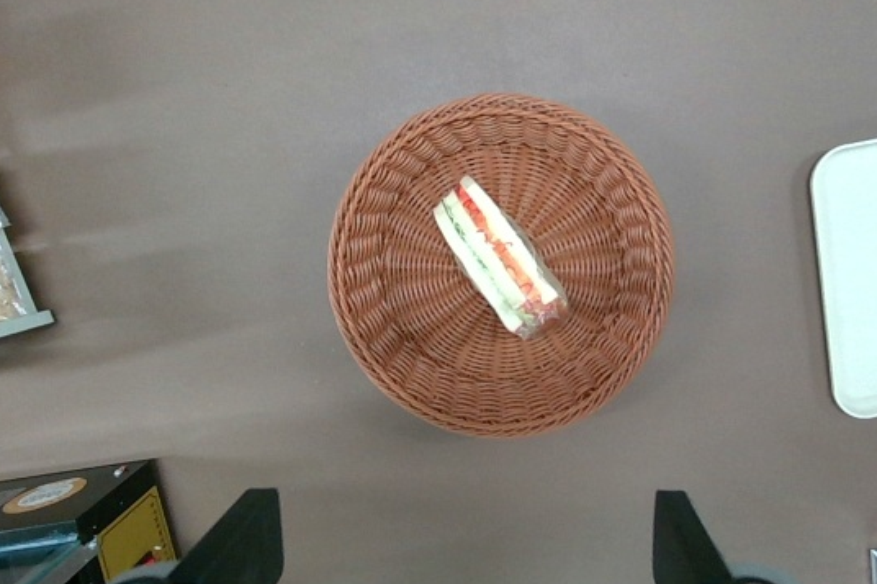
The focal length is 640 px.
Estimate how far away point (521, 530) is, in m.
0.64
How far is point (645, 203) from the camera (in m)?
0.53
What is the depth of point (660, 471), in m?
0.63
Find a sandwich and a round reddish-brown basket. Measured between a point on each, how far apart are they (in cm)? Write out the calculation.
Sandwich: at (499, 260), depth ≈ 49.5 cm
Round reddish-brown basket: at (385, 337), depth ≈ 57.4 cm
Gap in the image plane ≈ 12.4 cm
Depth gap = 57.4 − 49.5 = 7.9 cm
Distance = √(gap in the image plane² + depth gap²) = √(12.4² + 7.9²) = 14.7 cm
